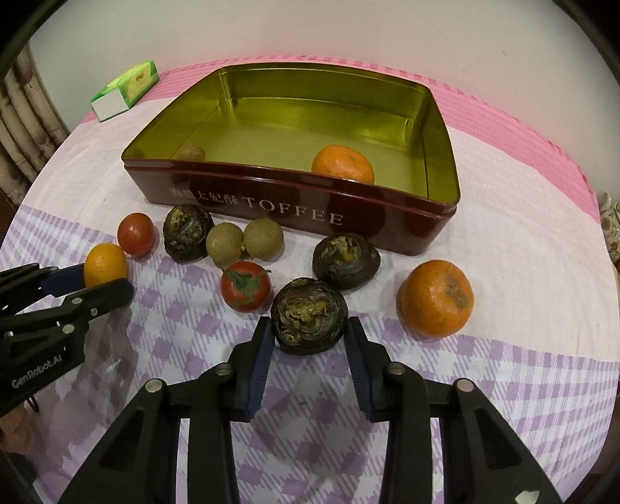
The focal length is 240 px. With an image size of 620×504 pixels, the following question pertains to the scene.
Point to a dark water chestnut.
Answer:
(308, 310)

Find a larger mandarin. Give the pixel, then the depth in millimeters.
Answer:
(436, 297), 104 millimeters

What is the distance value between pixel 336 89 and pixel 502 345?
28.1cm

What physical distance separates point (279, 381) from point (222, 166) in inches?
4.69

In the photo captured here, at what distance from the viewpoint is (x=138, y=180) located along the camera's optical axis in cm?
14.2

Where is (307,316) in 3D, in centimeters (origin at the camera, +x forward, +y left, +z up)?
(10.7, 0.0, -2.4)

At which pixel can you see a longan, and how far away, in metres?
(192, 151), 0.163 metres

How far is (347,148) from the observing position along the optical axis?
0.465 feet

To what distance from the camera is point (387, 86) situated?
187 mm

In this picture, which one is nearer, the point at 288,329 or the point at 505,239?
the point at 288,329

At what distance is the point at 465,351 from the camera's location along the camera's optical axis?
118 mm

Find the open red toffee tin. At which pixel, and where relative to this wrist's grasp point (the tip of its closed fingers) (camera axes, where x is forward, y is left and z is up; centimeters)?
(295, 211), offset (0.8, 0.8, 6.6)

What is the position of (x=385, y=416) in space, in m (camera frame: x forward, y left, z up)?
(0.064, -0.026, -0.051)

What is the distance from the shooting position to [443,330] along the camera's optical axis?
0.337 ft

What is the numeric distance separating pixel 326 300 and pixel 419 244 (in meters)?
0.069

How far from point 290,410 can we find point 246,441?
3.3 cm

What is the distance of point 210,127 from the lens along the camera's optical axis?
21.4 centimetres

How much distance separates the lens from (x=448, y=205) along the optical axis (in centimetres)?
10.2

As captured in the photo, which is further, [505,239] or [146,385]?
[505,239]

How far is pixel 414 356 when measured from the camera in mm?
119

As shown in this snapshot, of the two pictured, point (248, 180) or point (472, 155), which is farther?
point (472, 155)
